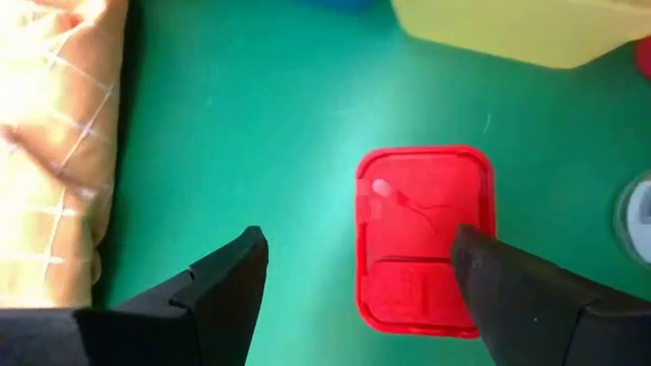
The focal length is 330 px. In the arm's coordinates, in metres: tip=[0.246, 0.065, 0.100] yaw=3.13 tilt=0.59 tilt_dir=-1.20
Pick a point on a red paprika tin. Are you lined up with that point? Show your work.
Red paprika tin: pixel (426, 239)
Going straight down, the gripper lands at: (362, 243)
Offset right in the image ≈ 0.022 m
Offset up in the image ≈ 0.001 m
Image right, in the arm's axes = (cos(yaw), sin(yaw)) = (cos(3.13), sin(3.13)) = (-1.000, 0.012)
Image up, in the arm's axes = (-sin(yaw), cos(yaw)) = (-0.012, -1.000)
Move = offset right × image right + offset up × image up = 0.022 × (-1.000, 0.012) + 0.001 × (-0.012, -1.000) = (-0.022, -0.001) m
Goal = tip + move = (0.246, 0.065) + (-0.022, -0.001) = (0.224, 0.064) m
Distance to move = √((-0.022)² + (-0.001)²) = 0.022 m
Lined up (within 0.02 m)? 0.022 ≥ 0.02, so no
